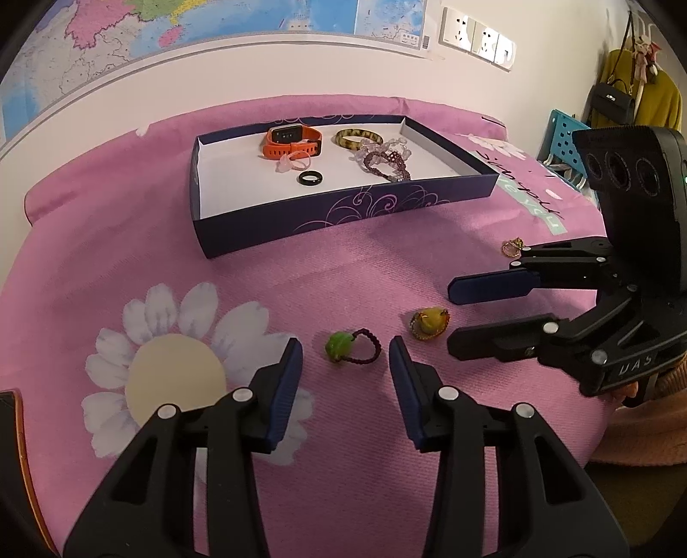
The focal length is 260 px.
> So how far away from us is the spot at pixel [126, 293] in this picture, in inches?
Looking through the camera, the spot at pixel [126, 293] is about 5.3 inches away.
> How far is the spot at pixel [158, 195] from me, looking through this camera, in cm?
From where the picture was taken, the spot at pixel [158, 195] is about 21.0 centimeters away.
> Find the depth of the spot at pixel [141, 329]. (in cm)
The range from the camera to the spot at pixel [141, 329] is 12.1 centimeters.
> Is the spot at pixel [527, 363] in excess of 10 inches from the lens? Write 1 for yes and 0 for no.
0
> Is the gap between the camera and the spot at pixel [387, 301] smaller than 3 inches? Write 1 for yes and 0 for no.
0
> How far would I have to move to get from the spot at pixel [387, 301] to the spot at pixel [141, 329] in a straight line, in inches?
The distance separating the spot at pixel [387, 301] and the spot at pixel [141, 329] is roughly 6.0 inches.
